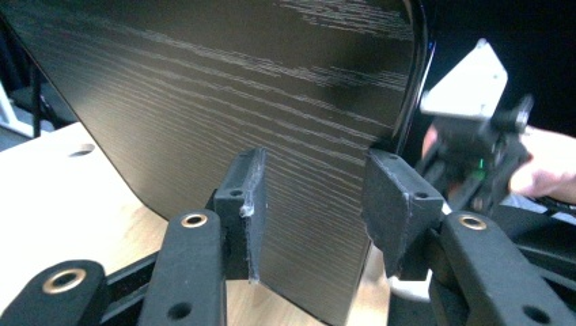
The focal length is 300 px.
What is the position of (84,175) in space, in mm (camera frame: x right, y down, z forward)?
(-297, 20, 430)

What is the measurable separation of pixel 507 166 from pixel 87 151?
0.558 meters

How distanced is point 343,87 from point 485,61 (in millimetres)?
192

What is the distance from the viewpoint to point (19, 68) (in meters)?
1.747

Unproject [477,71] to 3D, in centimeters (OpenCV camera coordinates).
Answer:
(14.5, -6.9, 22.1)

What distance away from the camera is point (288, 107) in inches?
4.84

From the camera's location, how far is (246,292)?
0.303 m

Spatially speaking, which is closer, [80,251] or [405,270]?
[405,270]

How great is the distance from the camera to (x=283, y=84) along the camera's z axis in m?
0.114

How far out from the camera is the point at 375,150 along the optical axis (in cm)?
10.5

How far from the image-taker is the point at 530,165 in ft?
0.719

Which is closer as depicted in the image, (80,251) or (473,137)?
(473,137)

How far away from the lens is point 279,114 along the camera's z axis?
0.428 ft

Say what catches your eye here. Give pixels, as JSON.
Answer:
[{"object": "fine wood grain", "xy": [224, 116]}]

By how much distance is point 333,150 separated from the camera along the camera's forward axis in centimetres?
12.4

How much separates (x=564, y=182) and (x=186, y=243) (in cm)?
31.4

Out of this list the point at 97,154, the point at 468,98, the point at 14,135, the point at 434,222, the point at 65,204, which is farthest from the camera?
the point at 14,135

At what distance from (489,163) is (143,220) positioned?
1.223ft
